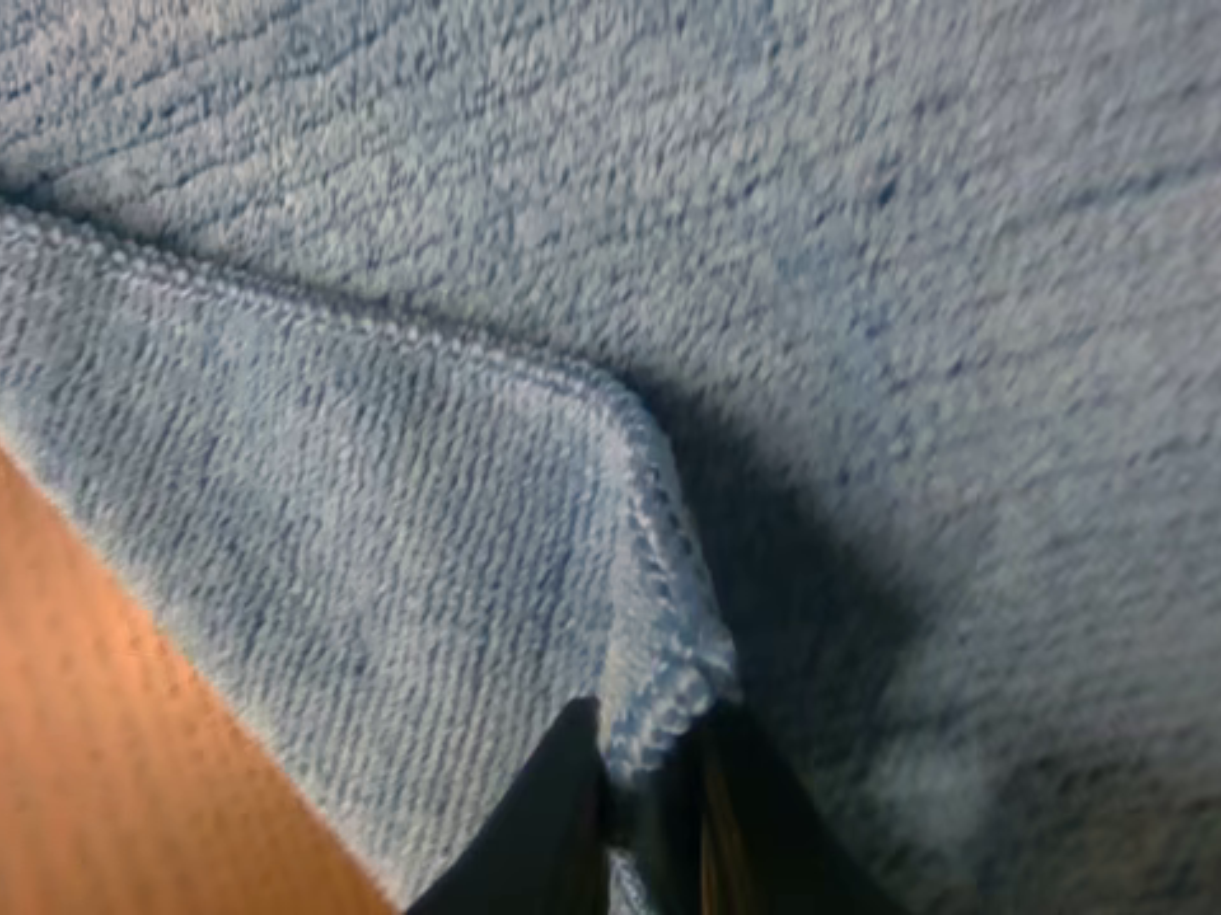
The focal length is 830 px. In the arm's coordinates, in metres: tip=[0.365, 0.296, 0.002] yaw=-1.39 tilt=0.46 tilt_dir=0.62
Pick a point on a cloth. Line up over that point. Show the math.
Cloth: at (998, 257)
Going straight down, the gripper lands at: (641, 756)
Gap right in the image ≈ 0.039 m
Gap up in the image ≈ 0.056 m
Image right, in the arm's axes = (cos(yaw), sin(yaw)) = (cos(-1.39), sin(-1.39)) = (0.180, -0.984)
Image up, in the arm's axes = (-sin(yaw), cos(yaw)) = (0.984, 0.180)
Move = gap right × image right + gap up × image up = 0.039 × (0.180, -0.984) + 0.056 × (0.984, 0.180) = (0.062, -0.028) m
New position = tip + move = (0.365, 0.296) + (0.062, -0.028) = (0.427, 0.268) m
Distance to move = √(0.062² + (-0.028)²) = 0.068 m
Lined up before moving (within 0.02 m)? 0.068 ≥ 0.02, so no
